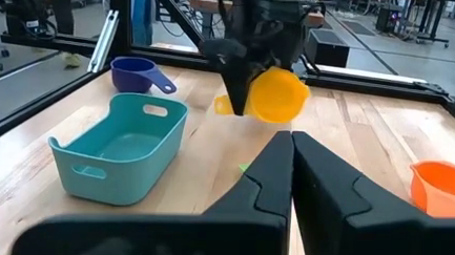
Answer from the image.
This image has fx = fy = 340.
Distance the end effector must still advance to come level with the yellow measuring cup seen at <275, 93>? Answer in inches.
Roughly 14.3 in.
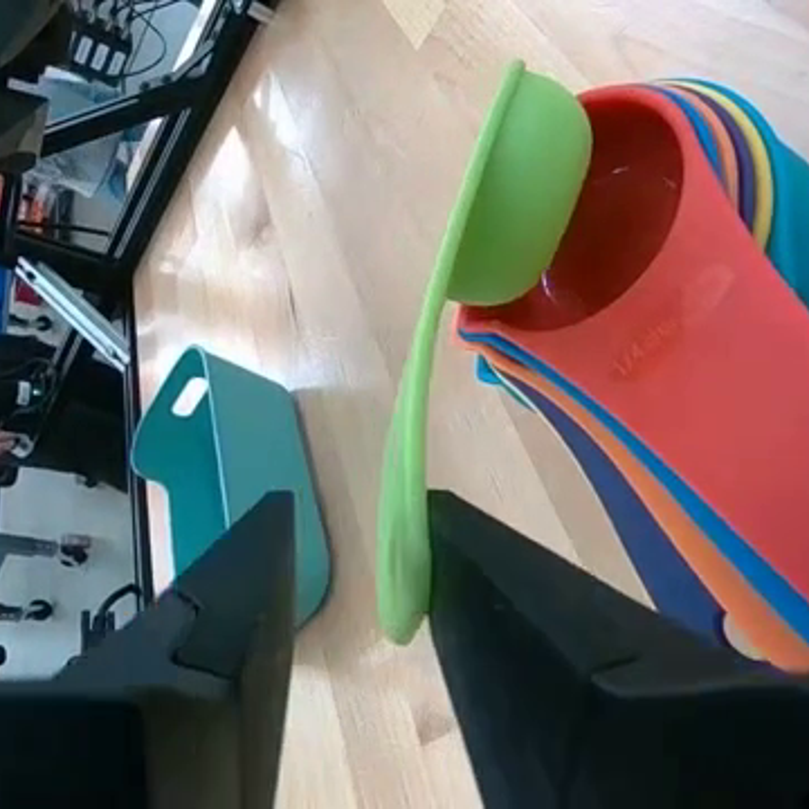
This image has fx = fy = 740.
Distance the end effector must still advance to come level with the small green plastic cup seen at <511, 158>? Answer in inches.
Roughly 1.4 in.
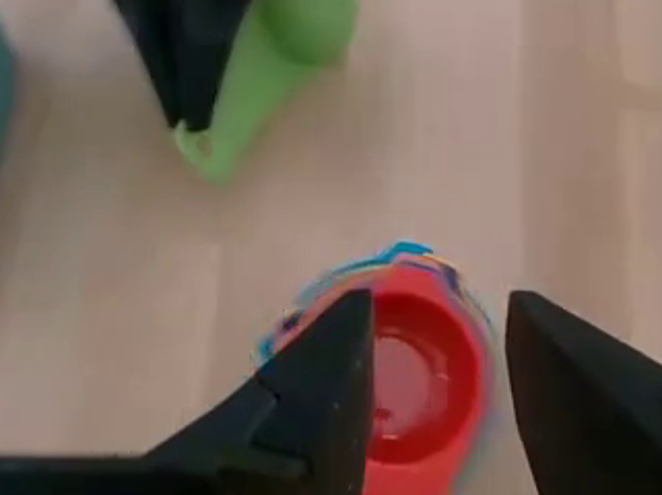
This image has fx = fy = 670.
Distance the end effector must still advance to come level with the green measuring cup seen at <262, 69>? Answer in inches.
Roughly 9.1 in.
